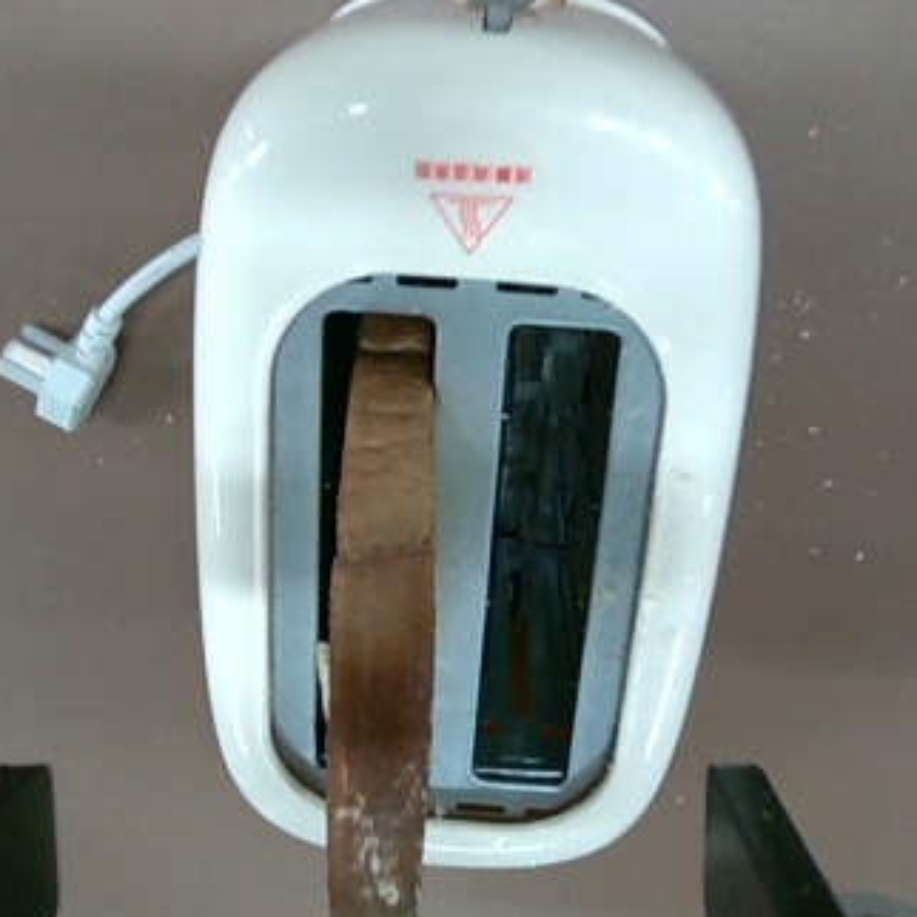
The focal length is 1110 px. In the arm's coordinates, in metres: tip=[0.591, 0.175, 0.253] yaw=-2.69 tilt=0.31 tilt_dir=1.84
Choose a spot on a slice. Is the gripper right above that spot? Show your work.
Slice: at (380, 616)
Spot straight below the gripper: (405, 651)
Offset right in the picture ≈ -0.005 m
Offset up in the picture ≈ 0.004 m
Picture right, in the arm's axes = (cos(yaw), sin(yaw)) = (cos(-2.69), sin(-2.69)) = (-0.900, -0.436)
Picture up, in the arm's axes = (-sin(yaw), cos(yaw)) = (0.436, -0.900)
Move = offset right * picture right + offset up * picture up = -0.005 * (-0.900, -0.436) + 0.004 * (0.436, -0.900) = (0.006, -0.001) m
Goal = tip + move = (0.591, 0.175) + (0.006, -0.001) = (0.597, 0.174) m
Length of the move = sqrt(0.006^2 + (-0.001)^2) = 0.006 m
Lined up (within 0.02 m)? 0.006 < 0.02, so yes
